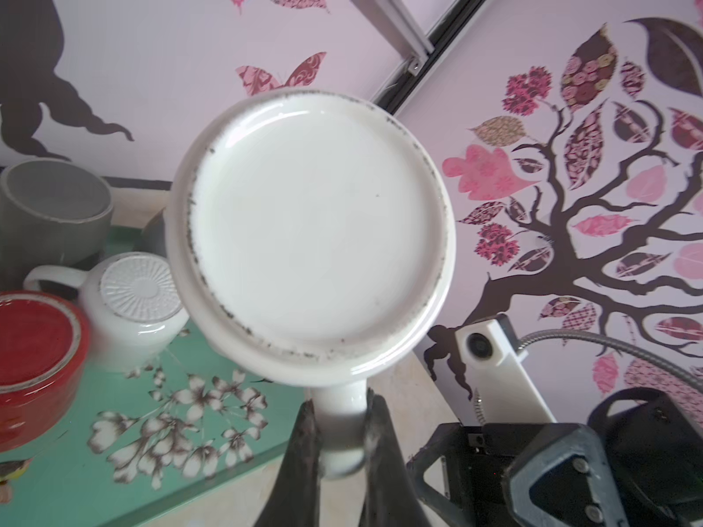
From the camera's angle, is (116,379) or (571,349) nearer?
(116,379)

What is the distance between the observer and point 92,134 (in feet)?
1.275

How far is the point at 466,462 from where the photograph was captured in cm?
24.9

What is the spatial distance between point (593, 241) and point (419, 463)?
0.566m

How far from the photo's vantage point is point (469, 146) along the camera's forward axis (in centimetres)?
66.9

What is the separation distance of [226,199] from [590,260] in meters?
0.700

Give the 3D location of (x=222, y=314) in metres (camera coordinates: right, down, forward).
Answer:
(-0.029, 0.011, 0.064)

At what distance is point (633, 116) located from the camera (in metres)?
0.522

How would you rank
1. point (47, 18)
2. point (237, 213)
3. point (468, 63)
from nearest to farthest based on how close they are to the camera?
point (237, 213) → point (47, 18) → point (468, 63)

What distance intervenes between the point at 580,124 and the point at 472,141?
18.6 centimetres

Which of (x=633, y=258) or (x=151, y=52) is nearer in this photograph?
(x=151, y=52)

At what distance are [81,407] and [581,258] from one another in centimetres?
77.3

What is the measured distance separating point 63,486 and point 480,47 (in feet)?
2.891

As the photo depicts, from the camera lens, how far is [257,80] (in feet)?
1.618

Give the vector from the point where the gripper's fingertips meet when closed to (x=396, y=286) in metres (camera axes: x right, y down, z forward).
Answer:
(0.017, -0.042, -0.019)

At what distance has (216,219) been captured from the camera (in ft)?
0.230

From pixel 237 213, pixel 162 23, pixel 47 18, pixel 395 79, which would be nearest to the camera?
pixel 237 213

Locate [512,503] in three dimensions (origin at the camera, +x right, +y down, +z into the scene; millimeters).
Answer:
(82, 116, 161)

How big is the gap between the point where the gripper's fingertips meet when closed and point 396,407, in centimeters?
51.7

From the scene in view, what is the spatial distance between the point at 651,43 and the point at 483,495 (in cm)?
68.8

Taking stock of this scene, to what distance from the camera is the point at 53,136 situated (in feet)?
1.185

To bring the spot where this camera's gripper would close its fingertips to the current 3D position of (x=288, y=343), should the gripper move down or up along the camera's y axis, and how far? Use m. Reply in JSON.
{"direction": "up", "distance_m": 0.030}

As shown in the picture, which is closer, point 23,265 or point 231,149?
point 231,149

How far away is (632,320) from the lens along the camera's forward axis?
562 mm

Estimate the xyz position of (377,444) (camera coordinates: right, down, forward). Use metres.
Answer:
(0.006, 0.042, 0.075)

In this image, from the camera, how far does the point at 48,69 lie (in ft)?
1.033

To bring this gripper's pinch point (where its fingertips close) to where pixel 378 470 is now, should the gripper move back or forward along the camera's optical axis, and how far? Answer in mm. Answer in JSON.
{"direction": "back", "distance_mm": 29}
